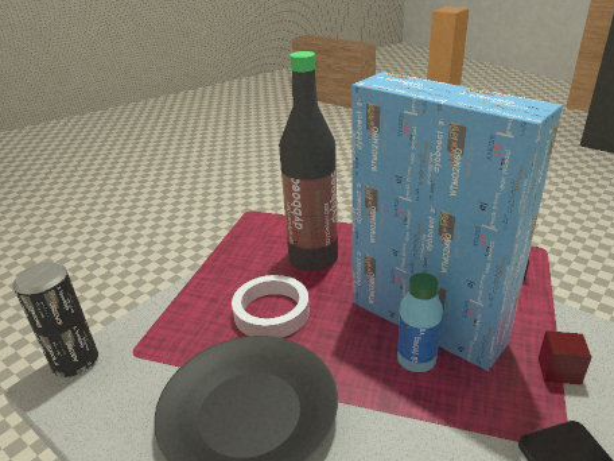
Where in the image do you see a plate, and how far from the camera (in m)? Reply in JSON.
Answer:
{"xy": [245, 411], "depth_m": 0.545}

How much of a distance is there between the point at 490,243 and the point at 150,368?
41.2 cm

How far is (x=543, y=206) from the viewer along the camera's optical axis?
2.18m

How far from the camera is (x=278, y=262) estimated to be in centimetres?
77.7

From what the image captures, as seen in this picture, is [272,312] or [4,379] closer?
[272,312]

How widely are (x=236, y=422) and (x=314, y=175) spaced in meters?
0.32

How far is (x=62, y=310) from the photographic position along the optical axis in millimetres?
558

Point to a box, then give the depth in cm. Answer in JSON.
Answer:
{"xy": [447, 201], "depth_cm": 51.2}

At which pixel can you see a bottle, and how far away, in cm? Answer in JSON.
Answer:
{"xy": [309, 174], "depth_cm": 66.8}

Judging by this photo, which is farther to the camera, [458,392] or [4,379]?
[4,379]

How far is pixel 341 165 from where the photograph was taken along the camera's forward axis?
2630 mm

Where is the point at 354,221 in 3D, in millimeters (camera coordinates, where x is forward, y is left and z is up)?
(617, -58, 11)

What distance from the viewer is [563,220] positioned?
6.837ft

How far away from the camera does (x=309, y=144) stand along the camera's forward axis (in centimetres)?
65.1

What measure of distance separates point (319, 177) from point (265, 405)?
0.958 ft

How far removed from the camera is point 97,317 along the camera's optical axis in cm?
173.3

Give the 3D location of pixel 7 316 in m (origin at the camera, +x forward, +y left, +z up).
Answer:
(1.764, 1.015, -0.290)

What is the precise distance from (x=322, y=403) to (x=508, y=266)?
236 millimetres

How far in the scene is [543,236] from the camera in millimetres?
1993
